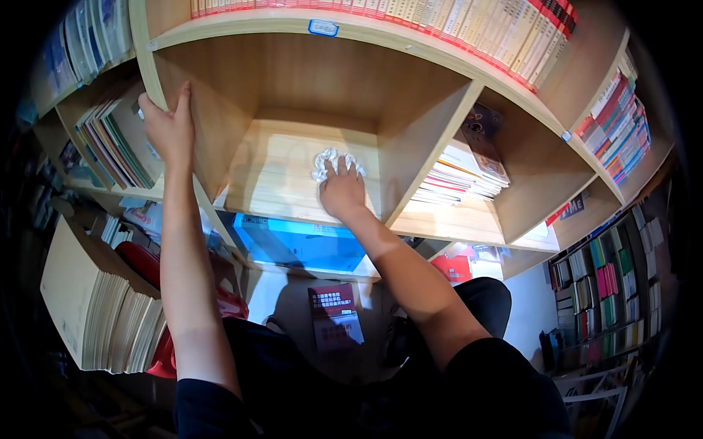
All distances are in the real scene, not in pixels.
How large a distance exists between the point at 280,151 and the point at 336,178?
0.608ft

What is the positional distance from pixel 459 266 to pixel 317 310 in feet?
1.728

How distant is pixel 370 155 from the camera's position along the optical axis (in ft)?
1.981

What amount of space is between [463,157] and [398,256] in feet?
0.897

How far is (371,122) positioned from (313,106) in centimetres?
19.8

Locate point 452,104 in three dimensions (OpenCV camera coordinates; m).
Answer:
(0.135, -0.144, 0.224)

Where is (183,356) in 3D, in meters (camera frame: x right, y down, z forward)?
(-0.208, 0.176, 0.199)

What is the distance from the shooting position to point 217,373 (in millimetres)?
197

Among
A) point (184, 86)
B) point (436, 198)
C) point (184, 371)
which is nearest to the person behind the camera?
point (184, 371)

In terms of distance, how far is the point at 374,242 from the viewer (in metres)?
0.382

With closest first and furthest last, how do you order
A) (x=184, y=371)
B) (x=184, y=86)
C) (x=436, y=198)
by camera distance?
(x=184, y=371), (x=184, y=86), (x=436, y=198)

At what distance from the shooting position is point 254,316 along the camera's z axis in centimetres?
74.6

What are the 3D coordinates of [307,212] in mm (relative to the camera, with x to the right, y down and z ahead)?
(-74, -20, 473)

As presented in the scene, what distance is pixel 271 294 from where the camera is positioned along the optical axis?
80.8cm

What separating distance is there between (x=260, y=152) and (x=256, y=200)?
15.4 centimetres

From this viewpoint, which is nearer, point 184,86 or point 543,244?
point 184,86

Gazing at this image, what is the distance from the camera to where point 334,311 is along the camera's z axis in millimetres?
681

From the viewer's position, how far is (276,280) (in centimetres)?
83.8

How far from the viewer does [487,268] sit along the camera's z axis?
2.906ft

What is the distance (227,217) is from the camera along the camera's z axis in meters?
0.549

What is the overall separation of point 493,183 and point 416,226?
0.294 meters

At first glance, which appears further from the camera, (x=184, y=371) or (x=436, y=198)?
(x=436, y=198)
